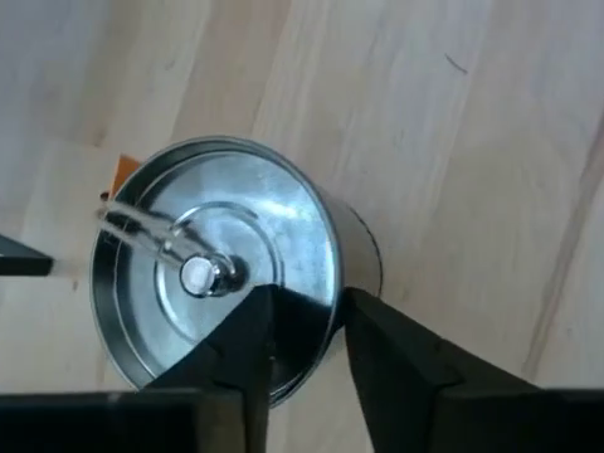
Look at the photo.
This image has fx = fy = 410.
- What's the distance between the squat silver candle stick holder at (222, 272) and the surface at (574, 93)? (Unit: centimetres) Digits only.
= 13.1
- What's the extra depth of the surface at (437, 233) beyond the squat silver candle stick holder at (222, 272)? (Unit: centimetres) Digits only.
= 5.4
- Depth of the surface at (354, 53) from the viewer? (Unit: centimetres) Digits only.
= 16.3
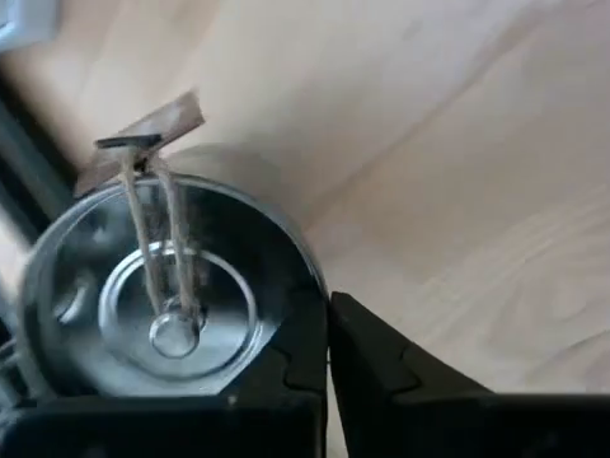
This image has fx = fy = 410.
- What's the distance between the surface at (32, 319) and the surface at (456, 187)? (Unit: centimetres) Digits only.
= 14.3
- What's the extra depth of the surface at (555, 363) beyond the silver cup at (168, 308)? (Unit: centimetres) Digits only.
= 4.4
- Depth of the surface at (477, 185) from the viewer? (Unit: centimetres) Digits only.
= 14.6
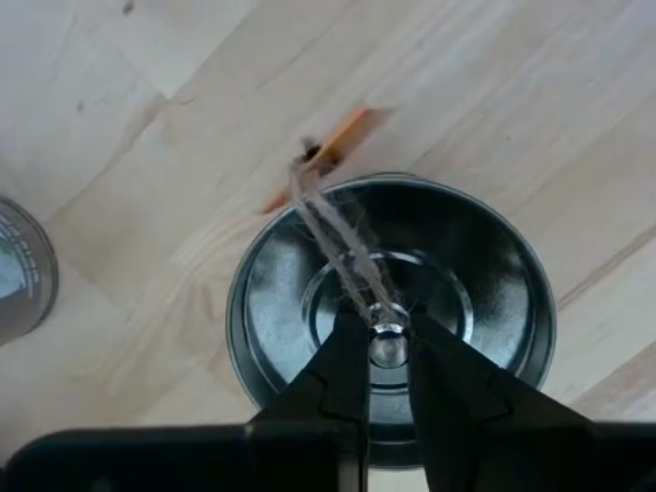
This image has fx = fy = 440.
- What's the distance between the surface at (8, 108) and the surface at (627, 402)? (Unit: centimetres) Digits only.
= 32.7
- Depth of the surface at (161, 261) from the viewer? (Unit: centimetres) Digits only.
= 21.6
